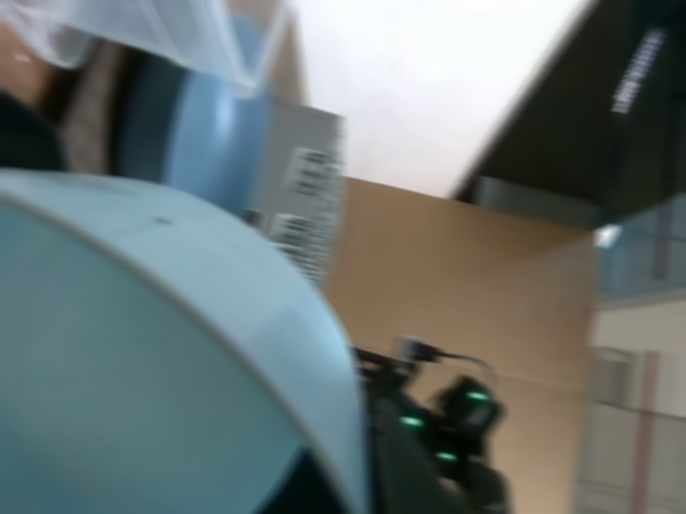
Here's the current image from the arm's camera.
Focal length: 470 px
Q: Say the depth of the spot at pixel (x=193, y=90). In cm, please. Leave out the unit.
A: 38.9
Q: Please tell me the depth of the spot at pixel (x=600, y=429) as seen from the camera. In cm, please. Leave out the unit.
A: 278.7
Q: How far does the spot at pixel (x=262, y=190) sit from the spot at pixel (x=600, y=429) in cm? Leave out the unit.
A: 299.0
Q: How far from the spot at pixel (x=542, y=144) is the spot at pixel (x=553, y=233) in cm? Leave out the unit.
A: 28.8
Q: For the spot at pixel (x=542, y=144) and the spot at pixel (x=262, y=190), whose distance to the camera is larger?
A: spot at pixel (x=542, y=144)
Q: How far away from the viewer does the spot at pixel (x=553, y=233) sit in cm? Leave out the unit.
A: 121.5
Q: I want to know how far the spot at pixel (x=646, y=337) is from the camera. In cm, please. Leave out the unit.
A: 263.1
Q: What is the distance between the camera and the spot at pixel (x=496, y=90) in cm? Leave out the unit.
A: 74.5
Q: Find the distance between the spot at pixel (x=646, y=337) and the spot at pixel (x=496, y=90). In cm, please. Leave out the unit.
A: 253.4
